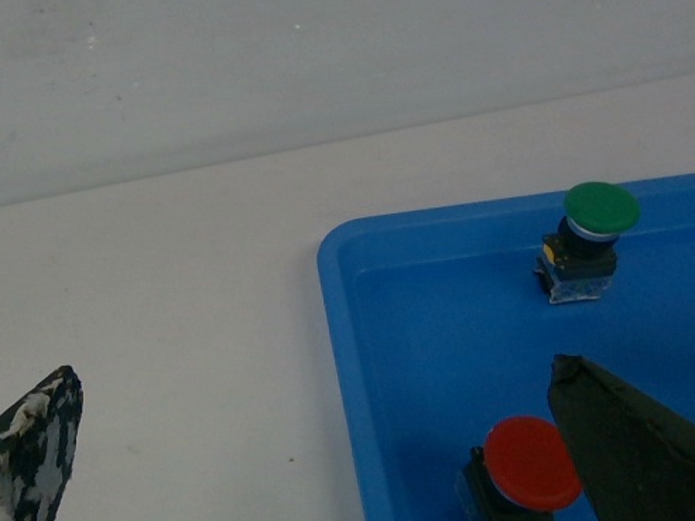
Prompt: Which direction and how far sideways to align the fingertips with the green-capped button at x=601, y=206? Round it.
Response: Looks like 17cm to the right.

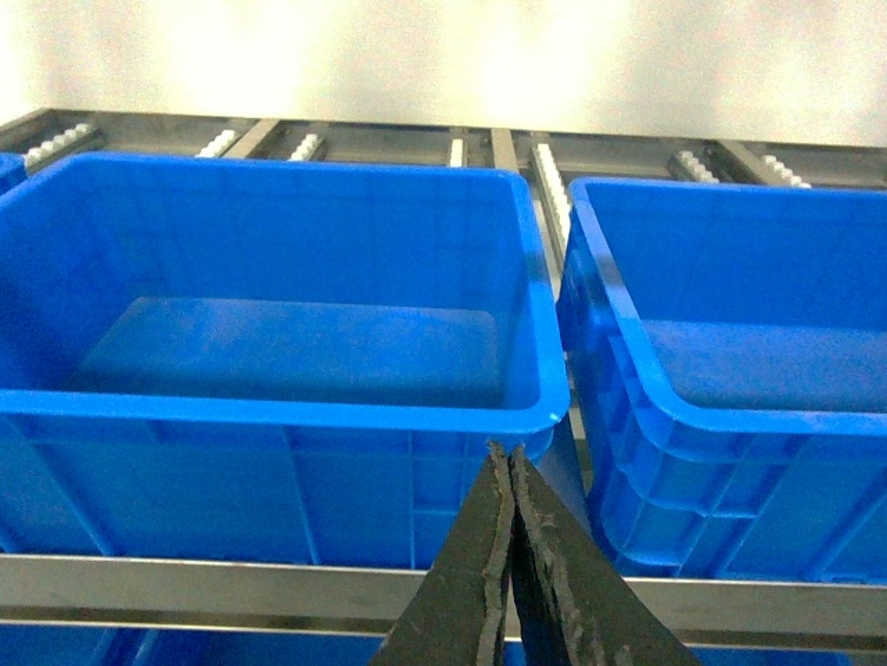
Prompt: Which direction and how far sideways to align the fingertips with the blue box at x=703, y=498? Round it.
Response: Looks like 13cm to the right.

